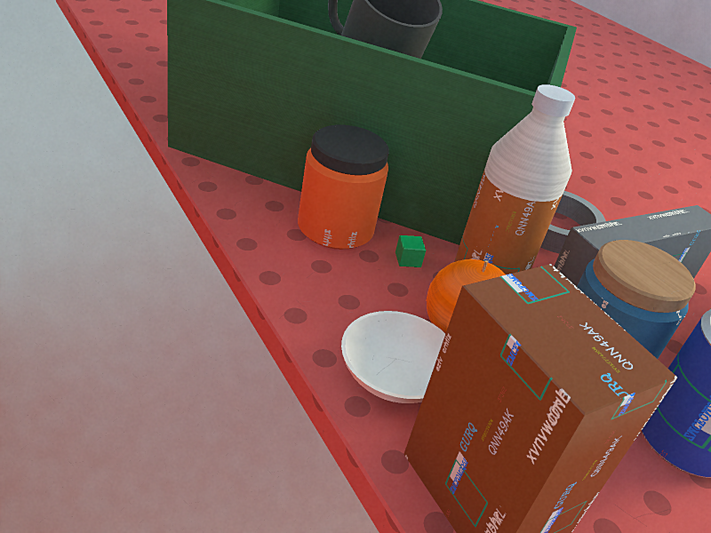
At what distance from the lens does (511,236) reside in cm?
55.7

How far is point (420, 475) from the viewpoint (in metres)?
0.44

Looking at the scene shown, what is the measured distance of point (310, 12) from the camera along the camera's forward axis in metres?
0.86

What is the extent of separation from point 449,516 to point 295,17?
0.67 m

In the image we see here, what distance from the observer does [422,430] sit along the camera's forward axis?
1.413 feet

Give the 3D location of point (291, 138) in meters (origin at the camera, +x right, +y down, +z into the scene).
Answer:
(-0.065, -0.131, 0.674)

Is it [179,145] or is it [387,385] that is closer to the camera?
[387,385]

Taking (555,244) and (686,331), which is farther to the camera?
(555,244)

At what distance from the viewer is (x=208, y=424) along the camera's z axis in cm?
127.4

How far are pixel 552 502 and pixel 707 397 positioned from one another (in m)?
0.16

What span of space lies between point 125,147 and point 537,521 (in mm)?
1906

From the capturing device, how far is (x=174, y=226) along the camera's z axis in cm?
175.0

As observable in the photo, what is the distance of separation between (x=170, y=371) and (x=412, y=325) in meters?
0.94

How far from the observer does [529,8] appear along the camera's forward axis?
1.47 metres

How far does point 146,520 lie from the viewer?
3.616 feet

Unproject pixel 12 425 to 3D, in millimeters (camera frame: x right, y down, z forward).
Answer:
(-623, 290, 1200)

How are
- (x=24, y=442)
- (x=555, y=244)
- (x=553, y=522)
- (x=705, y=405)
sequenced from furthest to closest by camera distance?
(x=24, y=442) → (x=555, y=244) → (x=705, y=405) → (x=553, y=522)
